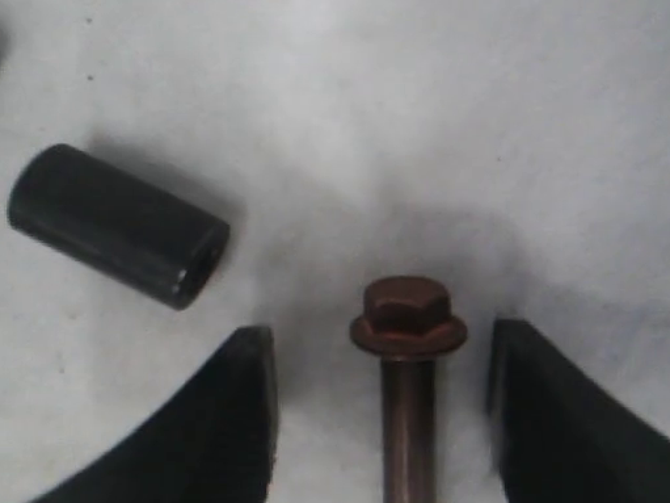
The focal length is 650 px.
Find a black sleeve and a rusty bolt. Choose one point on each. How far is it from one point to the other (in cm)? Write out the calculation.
Black sleeve: at (118, 225), depth ≈ 11.1 cm
Rusty bolt: at (408, 431), depth ≈ 11.6 cm
Offset in the image plane ≈ 6.2 cm
Depth offset = 11.6 − 11.1 = 0.5 cm
Distance = √(offset in the image plane² + depth offset²) = √(6.2² + 0.5²) = 6.2 cm
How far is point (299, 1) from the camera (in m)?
0.121
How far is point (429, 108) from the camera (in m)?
0.121
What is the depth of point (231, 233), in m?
0.126
